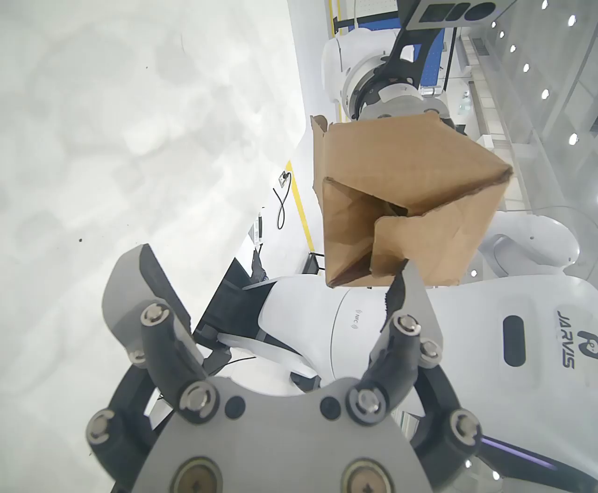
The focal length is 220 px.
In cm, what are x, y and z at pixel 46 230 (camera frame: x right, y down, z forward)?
(-20.3, -1.7, 17.5)

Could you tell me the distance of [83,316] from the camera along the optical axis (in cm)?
21.1

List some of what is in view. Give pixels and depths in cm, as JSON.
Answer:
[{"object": "carton", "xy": [410, 186], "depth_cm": 10.0}]

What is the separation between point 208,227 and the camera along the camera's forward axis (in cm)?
35.7

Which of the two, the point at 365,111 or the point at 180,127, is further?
the point at 180,127

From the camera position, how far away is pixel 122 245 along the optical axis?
9.35 inches

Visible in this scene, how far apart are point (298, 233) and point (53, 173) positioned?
81.67 inches

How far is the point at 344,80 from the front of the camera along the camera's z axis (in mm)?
238

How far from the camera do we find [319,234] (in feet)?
9.270

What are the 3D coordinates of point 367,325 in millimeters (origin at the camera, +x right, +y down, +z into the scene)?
(150, 137, 407)

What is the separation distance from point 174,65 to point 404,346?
0.353m

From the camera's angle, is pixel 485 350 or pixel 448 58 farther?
pixel 448 58

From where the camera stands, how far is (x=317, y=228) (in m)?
2.721

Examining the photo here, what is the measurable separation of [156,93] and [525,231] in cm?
62.8

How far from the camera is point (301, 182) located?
6.861 feet

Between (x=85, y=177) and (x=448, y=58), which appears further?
(x=448, y=58)

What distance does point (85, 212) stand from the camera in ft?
0.659

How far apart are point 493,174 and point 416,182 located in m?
0.032
